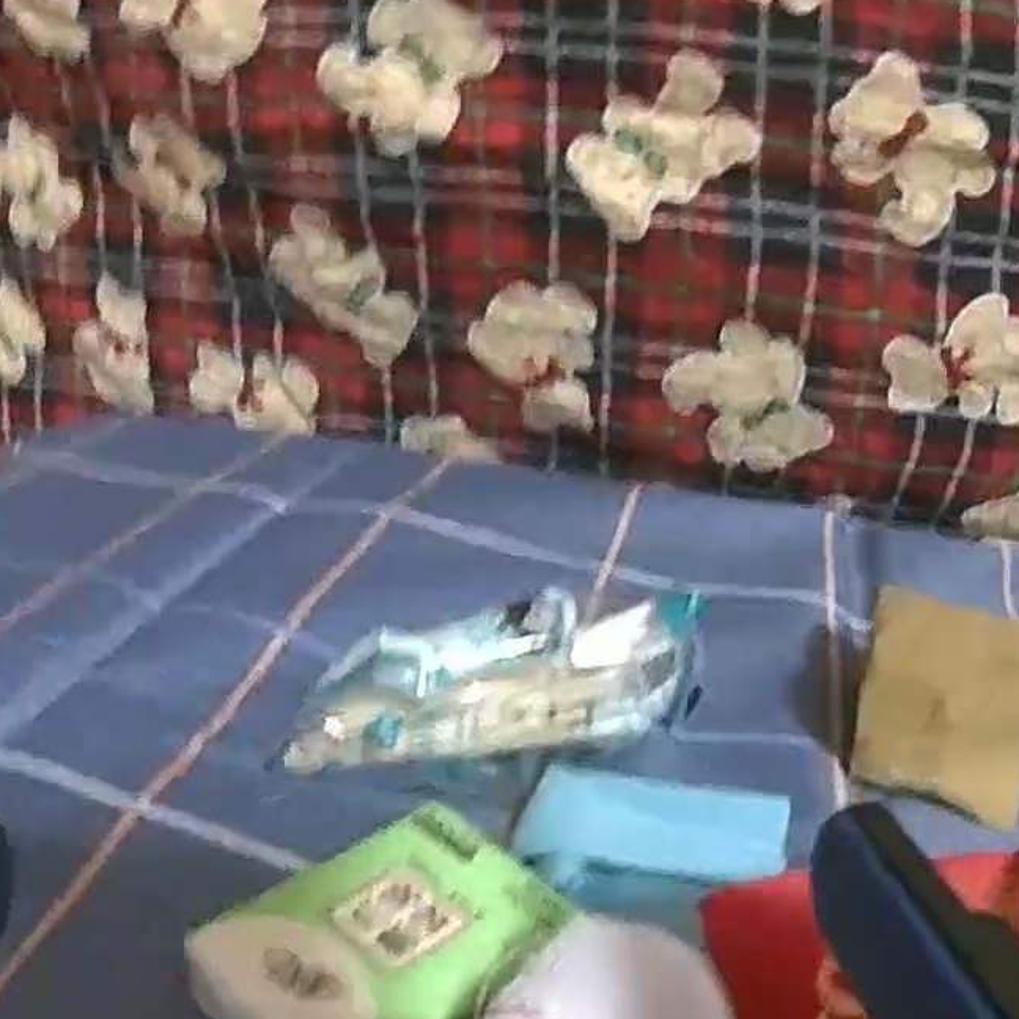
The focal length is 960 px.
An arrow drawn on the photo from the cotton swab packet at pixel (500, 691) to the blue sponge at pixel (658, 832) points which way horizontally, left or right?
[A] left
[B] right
[B] right

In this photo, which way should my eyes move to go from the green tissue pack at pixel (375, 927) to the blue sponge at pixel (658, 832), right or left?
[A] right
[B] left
[A] right

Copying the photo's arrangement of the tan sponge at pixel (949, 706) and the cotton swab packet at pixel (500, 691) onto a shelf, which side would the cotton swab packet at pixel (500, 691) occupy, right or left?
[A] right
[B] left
[B] left

